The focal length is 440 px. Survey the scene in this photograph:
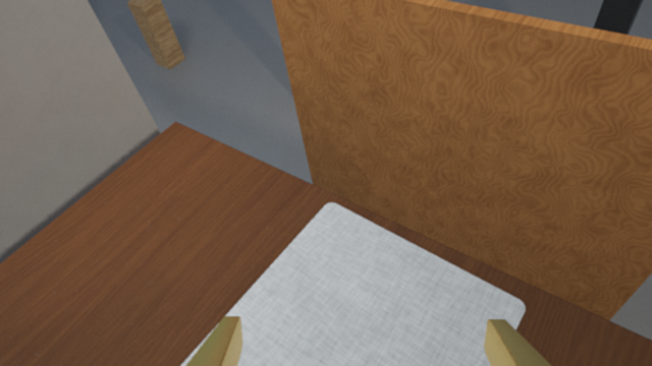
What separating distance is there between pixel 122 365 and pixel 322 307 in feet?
0.635

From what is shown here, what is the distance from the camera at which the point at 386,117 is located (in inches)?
29.80

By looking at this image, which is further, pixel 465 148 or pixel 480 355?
pixel 465 148

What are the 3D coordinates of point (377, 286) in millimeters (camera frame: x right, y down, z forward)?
(50, 101, 428)

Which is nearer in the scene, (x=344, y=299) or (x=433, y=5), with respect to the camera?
(x=344, y=299)

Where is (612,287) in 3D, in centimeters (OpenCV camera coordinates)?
(47.3, 17.2, 72.0)

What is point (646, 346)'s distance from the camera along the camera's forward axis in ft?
1.192

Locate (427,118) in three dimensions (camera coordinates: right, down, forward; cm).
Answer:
(16.3, -10.4, 70.2)

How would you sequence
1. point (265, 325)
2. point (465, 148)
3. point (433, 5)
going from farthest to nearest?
point (465, 148) > point (433, 5) > point (265, 325)

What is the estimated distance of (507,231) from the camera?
77.6 cm

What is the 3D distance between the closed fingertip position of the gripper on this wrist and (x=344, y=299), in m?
0.277

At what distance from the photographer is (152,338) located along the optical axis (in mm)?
421

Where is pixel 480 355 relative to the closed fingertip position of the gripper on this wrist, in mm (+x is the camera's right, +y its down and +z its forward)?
(119, 96, 221)

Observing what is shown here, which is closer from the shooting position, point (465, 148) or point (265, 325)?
point (265, 325)

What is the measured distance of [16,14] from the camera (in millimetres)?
506

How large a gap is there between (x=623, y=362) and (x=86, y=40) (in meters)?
0.694

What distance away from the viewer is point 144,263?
18.88 inches

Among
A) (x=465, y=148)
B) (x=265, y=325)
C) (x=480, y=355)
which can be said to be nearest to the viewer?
(x=480, y=355)

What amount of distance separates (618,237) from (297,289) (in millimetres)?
504

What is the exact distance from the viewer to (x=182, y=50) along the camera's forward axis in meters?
2.430

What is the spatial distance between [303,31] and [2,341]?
22.95 inches

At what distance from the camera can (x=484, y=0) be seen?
93.87 inches

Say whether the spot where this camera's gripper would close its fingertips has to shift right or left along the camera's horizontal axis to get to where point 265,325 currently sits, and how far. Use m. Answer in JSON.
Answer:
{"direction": "left", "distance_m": 0.071}

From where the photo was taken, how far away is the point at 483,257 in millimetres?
874

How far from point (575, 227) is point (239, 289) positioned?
53.1 cm

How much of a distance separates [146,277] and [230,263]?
9.2cm

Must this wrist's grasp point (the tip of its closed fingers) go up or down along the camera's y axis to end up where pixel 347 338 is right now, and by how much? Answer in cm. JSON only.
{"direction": "down", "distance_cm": 9.0}
